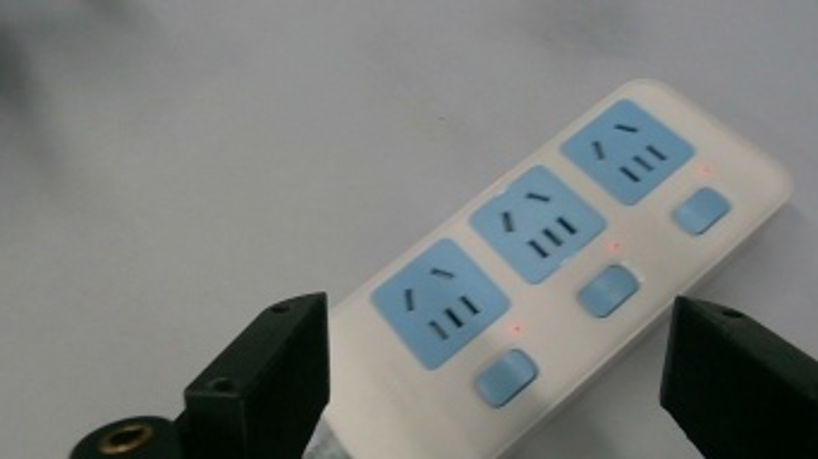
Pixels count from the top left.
**Question:** If the power strip were turned to face toward the small switch seen at [611, 288], which way would it face in the image, right or left?
**Answer:** Right

**Question:** Pick the item nearer the photo's left edge: the small switch seen at [611, 288] or the power strip?
**Answer:** The power strip

